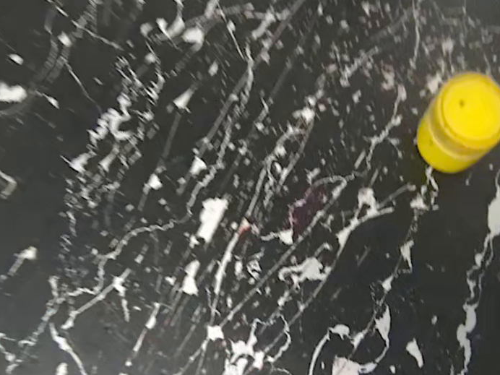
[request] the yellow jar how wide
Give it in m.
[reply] 0.031 meters
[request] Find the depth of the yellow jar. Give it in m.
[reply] 0.208 meters
